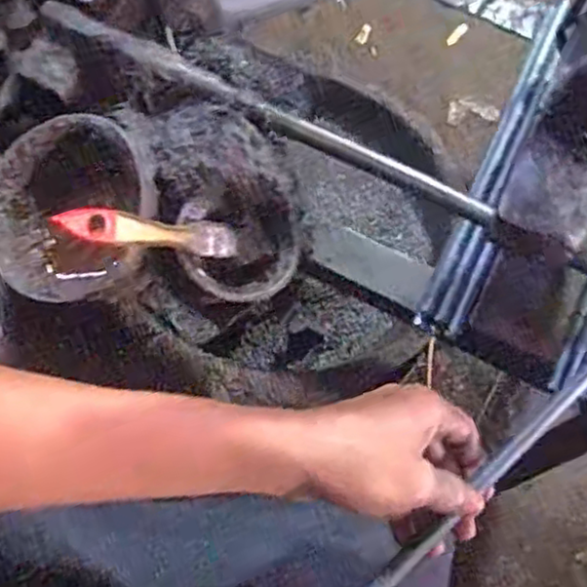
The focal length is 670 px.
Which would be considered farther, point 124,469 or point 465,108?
point 465,108

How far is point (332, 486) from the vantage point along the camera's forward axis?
0.346 metres

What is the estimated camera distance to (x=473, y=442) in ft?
1.327

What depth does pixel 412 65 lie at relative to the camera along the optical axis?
1.281m

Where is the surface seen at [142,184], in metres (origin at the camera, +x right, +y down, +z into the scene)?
(-0.104, -0.075, 0.466)

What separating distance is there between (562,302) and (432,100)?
907mm

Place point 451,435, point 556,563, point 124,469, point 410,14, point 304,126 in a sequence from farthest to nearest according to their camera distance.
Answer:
point 410,14, point 556,563, point 304,126, point 451,435, point 124,469

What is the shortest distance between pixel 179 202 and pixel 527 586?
92.6 cm

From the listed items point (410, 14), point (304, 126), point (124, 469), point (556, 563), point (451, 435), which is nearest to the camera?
point (124, 469)

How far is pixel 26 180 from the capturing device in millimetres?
477

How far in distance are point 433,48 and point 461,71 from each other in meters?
0.071

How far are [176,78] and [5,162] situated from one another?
133 millimetres

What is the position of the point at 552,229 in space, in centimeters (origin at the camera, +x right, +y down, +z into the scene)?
(16.1, -4.0, 41.5)

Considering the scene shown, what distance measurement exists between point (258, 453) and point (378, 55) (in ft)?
3.590

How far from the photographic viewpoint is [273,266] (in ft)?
1.637

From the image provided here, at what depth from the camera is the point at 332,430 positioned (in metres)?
0.345

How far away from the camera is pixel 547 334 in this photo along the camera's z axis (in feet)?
1.616

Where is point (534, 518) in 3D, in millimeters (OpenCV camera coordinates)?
(393, 366, 1091)

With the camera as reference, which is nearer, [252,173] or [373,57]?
[252,173]

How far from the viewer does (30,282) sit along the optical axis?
0.468 meters

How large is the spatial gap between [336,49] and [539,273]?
35.23 inches

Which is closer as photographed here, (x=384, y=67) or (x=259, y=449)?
(x=259, y=449)

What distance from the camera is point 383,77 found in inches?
50.92
